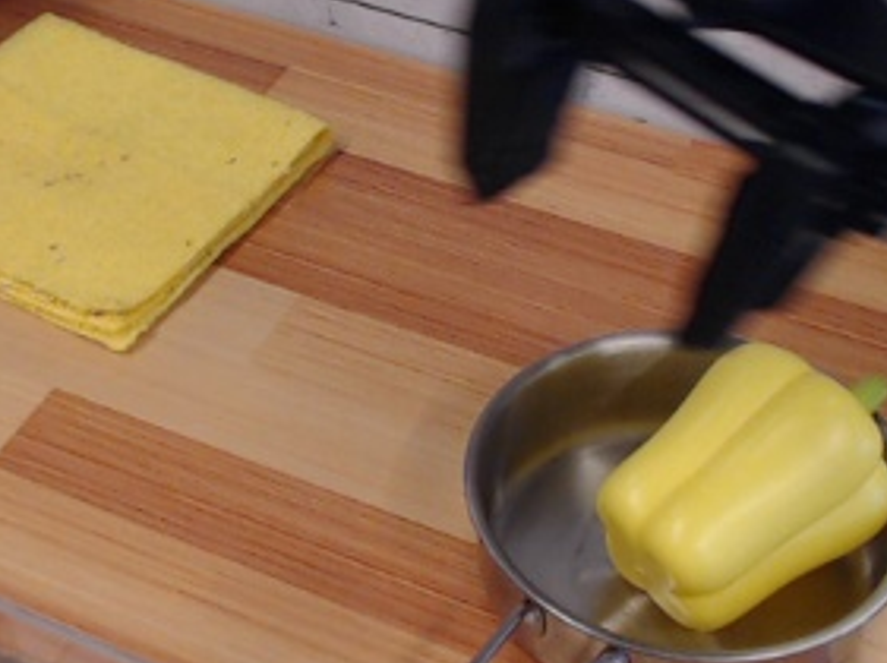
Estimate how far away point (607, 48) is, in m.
0.36
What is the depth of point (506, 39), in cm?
35.9
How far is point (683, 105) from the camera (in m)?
0.35
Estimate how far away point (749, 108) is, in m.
0.34
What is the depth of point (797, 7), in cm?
32.9
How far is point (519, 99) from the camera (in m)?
0.37
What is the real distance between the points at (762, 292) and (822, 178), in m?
0.03
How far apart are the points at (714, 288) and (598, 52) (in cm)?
4.9
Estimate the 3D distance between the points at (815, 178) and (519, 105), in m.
0.07
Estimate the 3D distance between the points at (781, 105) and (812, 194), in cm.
2.1
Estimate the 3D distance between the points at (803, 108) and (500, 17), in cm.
5.8
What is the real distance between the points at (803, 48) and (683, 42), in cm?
3.1
